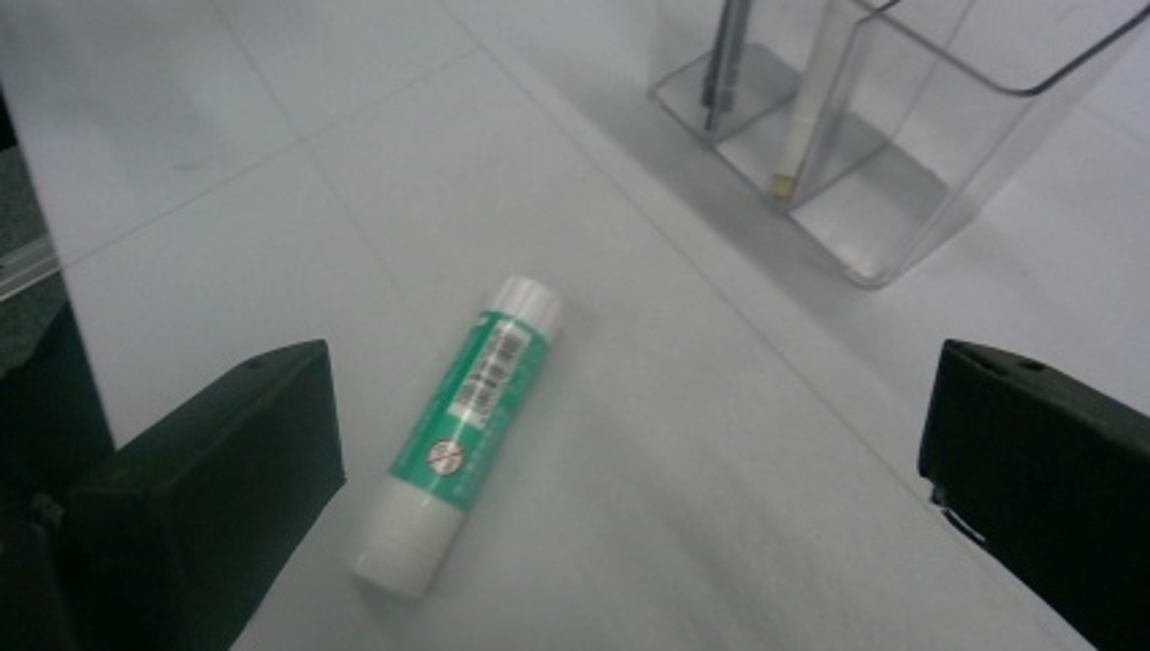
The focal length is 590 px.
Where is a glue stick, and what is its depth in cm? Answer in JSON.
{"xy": [462, 429], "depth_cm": 16.6}
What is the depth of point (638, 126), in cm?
24.4
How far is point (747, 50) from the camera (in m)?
0.185
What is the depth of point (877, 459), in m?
0.177
